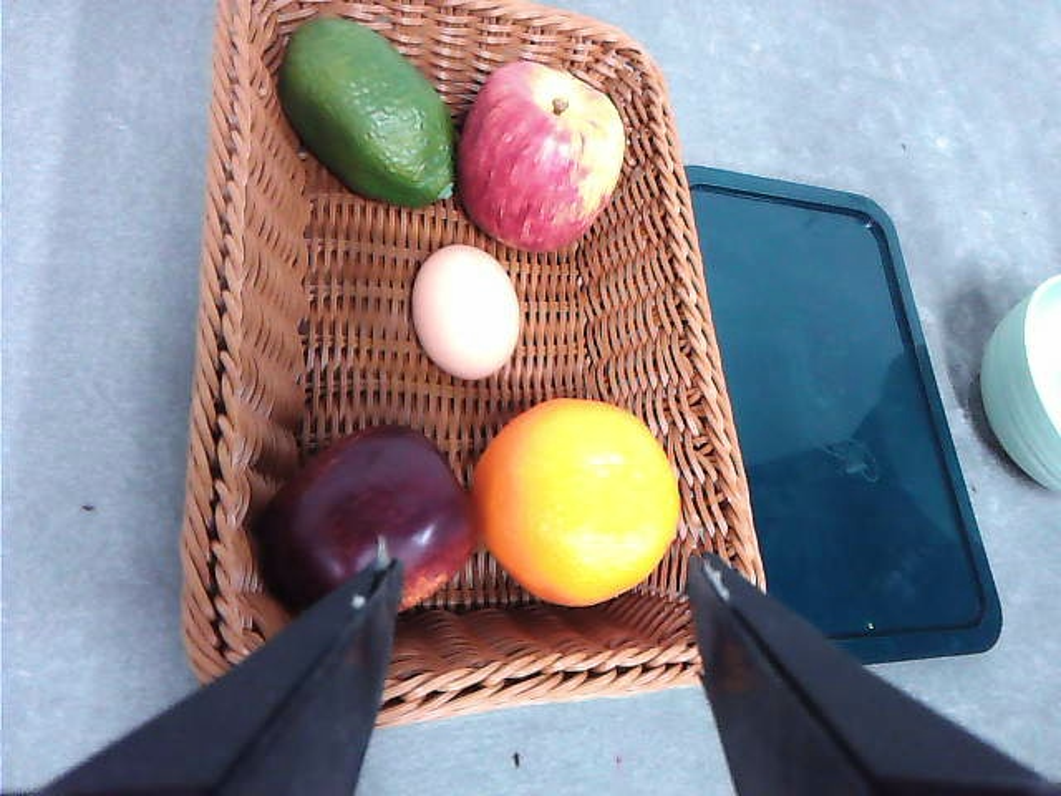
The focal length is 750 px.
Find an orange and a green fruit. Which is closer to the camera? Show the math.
Orange: pixel (576, 485), depth ~ 25.8 cm
Green fruit: pixel (362, 108), depth ~ 29.7 cm
Depths: 25.8 < 29.7
Closer: orange
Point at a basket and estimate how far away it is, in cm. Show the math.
Location: (310, 357)
Endpoints: (196, 361), (718, 361)
Size in the image = 718 - 196 = 522 px
Actual size ~ 19.5 cm
Distance from the camera = focal length * actual size / size in the image = 750 * 19.5 / 522 = 28.0 cm
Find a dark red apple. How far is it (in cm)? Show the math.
Location: (382, 481)
Endpoints: (272, 589), (452, 474)
Size in the image = sqrt((452 - 272)**2 + (589 - 474)**2) = 214 px
Actual size ~ 6.9 cm
Distance from the camera = focal length * actual size / size in the image = 750 * 6.9 / 214 = 24.2 cm
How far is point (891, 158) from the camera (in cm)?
51.2
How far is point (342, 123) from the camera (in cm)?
29.9
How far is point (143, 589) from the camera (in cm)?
26.4
